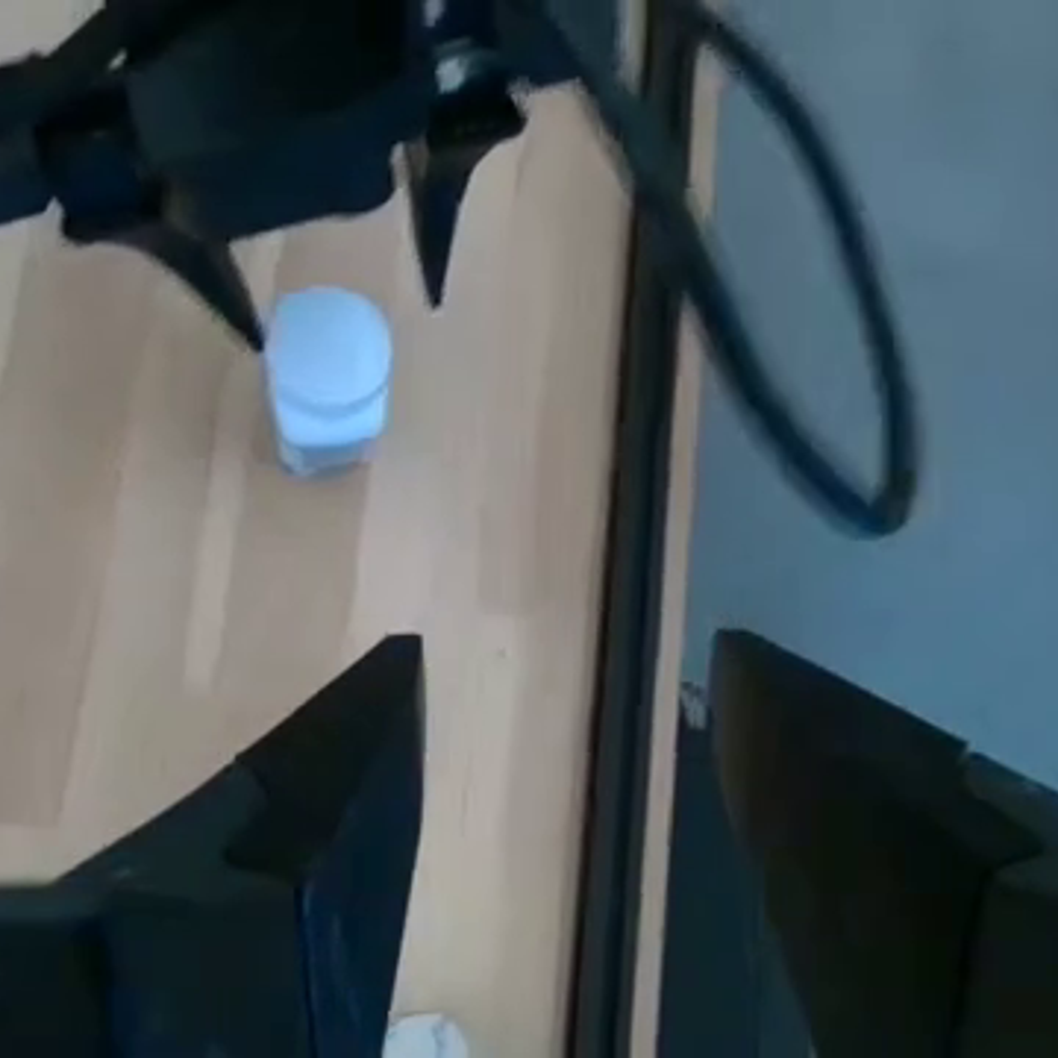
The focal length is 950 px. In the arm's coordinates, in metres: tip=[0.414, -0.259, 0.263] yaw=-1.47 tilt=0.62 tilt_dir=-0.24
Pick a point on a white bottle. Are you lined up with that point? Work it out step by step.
White bottle: pixel (327, 336)
Where the gripper would land if lowered vertically: (352, 712)
Gap right in the image ≈ -0.021 m
Gap up in the image ≈ 0.115 m
Image right, in the arm's axes = (cos(yaw), sin(yaw)) = (cos(-1.47), sin(-1.47)) = (0.101, -0.995)
Image up, in the arm's axes = (-sin(yaw), cos(yaw)) = (0.995, 0.101)
Move = gap right * image right + gap up * image up = -0.021 * (0.101, -0.995) + 0.115 * (0.995, 0.101) = (0.112, 0.033) m
Target = tip + move = (0.414, -0.259) + (0.112, 0.033) = (0.526, -0.226) m
Length of the move = sqrt(0.112^2 + 0.033^2) = 0.117 m
Lined up (within 0.02 m)? 0.117 >= 0.02, so no
